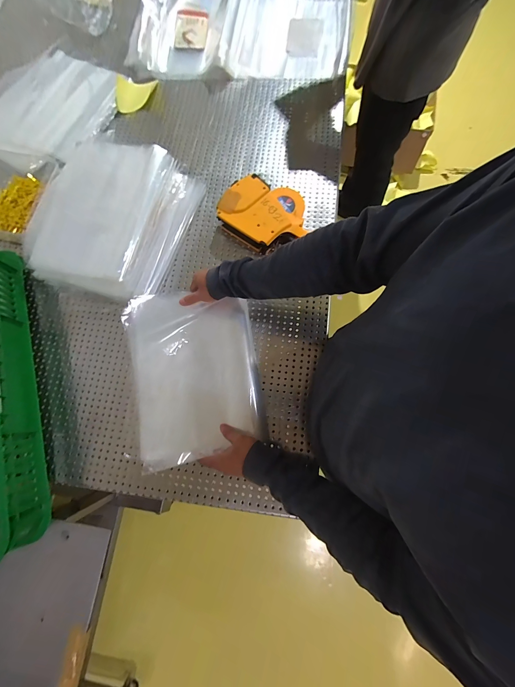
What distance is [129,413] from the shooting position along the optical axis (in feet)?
1.75

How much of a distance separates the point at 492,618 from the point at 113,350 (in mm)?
623

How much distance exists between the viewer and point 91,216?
1.789ft

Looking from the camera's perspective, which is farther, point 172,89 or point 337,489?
point 172,89

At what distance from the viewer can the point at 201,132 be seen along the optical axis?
0.67 meters

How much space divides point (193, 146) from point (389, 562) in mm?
884

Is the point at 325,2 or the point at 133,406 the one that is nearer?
the point at 133,406

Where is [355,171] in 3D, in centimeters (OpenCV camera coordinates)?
(40.0, -70.0, 108.7)

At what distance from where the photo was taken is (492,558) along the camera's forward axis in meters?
0.17

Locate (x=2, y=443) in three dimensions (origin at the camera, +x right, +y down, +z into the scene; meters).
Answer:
(-0.429, 0.169, 0.450)

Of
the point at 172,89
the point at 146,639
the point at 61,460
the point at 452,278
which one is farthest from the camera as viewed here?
the point at 146,639

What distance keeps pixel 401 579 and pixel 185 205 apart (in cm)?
71.0

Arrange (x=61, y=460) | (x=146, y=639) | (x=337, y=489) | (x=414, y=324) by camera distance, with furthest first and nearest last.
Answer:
1. (x=146, y=639)
2. (x=61, y=460)
3. (x=337, y=489)
4. (x=414, y=324)

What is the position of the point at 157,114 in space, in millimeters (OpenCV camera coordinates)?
(-263, -603, 704)

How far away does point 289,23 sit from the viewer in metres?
0.72

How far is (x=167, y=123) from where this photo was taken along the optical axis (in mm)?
693

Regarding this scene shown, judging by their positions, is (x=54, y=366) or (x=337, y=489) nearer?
(x=337, y=489)

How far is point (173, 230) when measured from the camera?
576 millimetres

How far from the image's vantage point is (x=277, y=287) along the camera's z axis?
1.411 feet

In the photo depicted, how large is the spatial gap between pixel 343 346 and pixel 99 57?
1.00 m

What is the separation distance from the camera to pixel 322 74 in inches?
27.95

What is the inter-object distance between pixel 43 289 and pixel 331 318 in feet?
2.07

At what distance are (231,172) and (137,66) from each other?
1.404 feet
